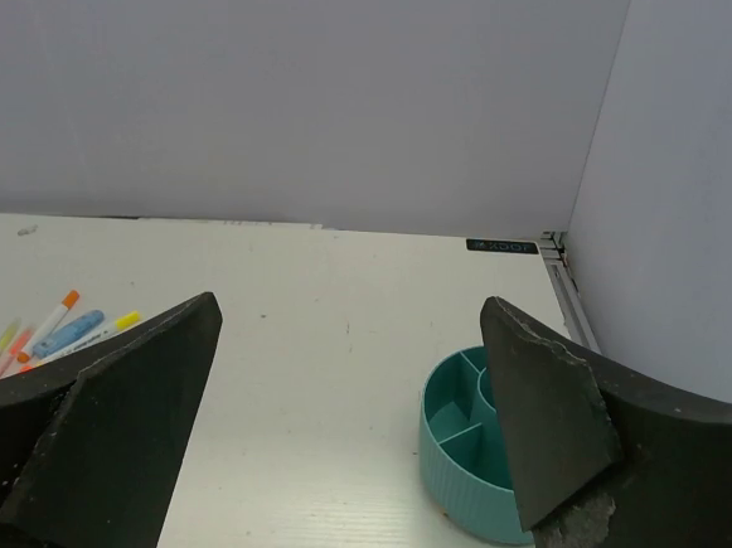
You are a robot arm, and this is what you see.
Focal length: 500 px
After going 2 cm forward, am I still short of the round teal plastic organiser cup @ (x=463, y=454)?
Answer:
Yes.
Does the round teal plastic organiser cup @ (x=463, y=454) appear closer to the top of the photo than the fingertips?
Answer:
No.
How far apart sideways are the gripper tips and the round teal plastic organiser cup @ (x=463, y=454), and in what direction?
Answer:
Right 8.2 cm.
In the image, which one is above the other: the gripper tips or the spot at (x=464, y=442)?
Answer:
The gripper tips.
